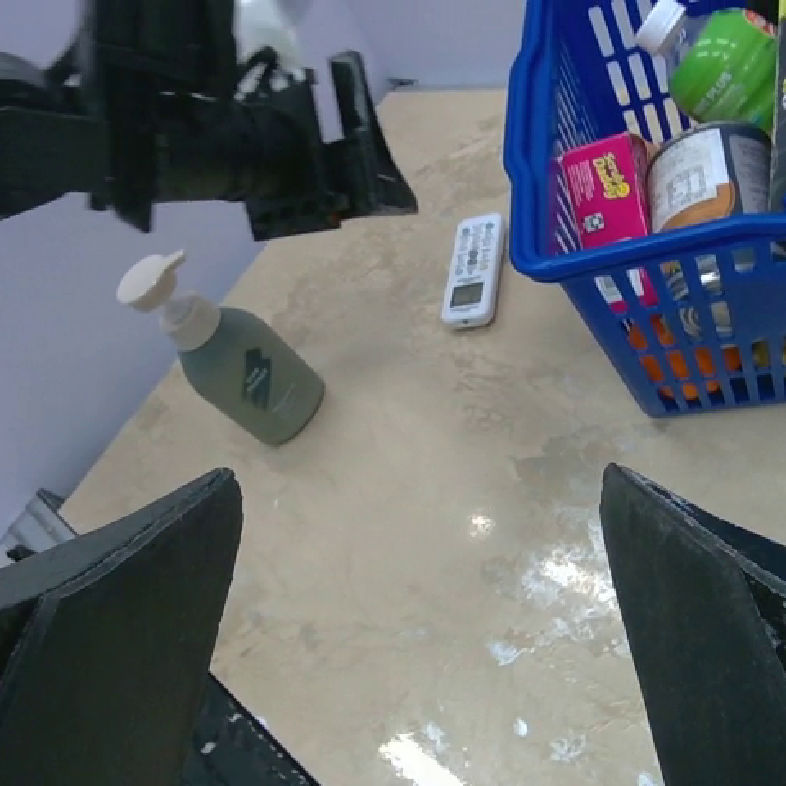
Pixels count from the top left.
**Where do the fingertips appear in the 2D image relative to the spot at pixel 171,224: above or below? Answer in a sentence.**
In the 2D image, the fingertips are below the spot at pixel 171,224.

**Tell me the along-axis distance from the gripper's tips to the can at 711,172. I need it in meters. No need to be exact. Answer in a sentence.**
The gripper's remaining advance to be level with the can at 711,172 is 0.24 meters.

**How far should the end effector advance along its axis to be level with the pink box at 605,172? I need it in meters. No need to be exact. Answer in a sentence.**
Looking down the gripper's axis, the fingertips are behind the pink box by 0.26 meters.

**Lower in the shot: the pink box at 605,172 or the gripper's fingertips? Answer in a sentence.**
In the shot, the gripper's fingertips appear lower than the pink box at 605,172.

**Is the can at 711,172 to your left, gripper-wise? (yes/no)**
No

